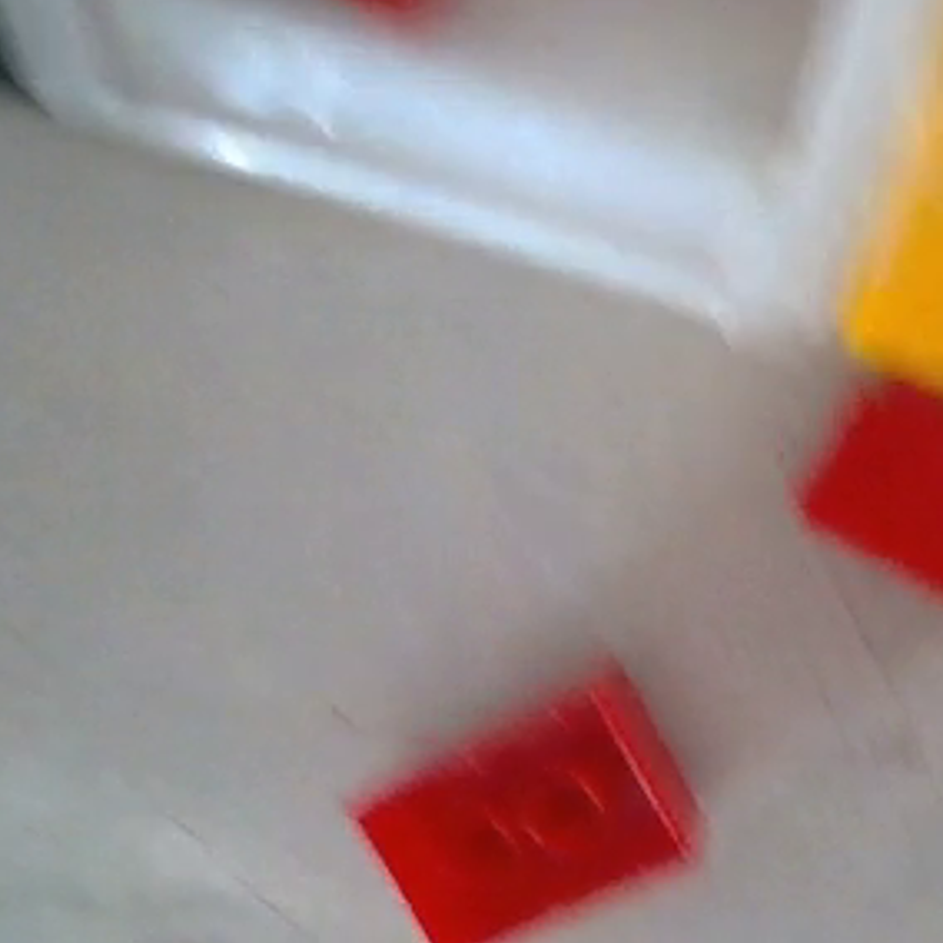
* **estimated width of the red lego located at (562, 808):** 3.0 centimetres
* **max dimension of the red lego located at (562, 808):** 4.9 centimetres
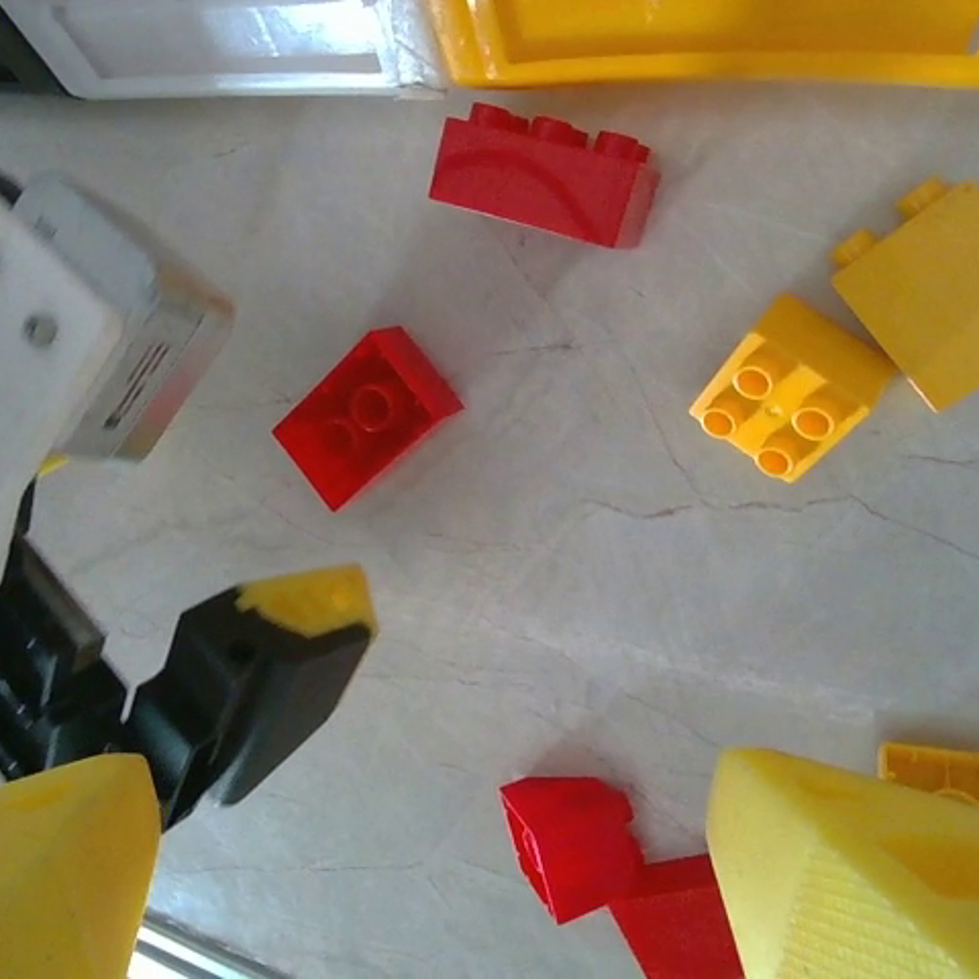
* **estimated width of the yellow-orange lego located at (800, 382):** 3.1 centimetres
